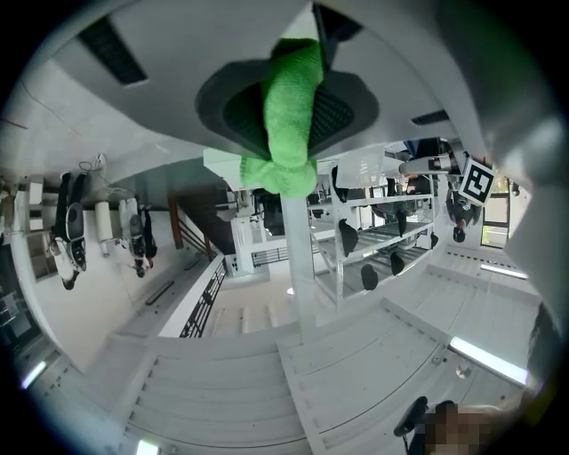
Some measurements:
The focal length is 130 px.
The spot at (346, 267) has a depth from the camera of 1.6 m.
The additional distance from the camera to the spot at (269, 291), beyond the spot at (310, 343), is 4.8 m.
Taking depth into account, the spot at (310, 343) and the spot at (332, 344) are 0.3 m apart.
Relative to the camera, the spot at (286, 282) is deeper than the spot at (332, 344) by 5.1 m.
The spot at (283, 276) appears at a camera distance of 6.6 m.
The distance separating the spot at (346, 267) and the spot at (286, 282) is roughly 5.5 m.
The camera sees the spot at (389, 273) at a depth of 1.2 m.
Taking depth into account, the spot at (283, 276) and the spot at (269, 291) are 1.0 m apart.
